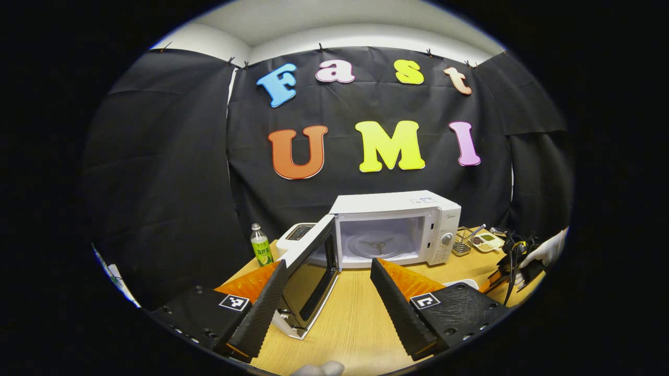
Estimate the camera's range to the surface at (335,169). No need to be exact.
Around 79 cm.
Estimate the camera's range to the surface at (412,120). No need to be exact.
Around 74 cm.
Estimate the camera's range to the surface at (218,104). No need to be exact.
Around 61 cm.
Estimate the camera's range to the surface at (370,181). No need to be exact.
Around 79 cm.
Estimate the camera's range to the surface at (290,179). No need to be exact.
Around 79 cm.
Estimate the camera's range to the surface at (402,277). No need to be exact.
Around 10 cm.
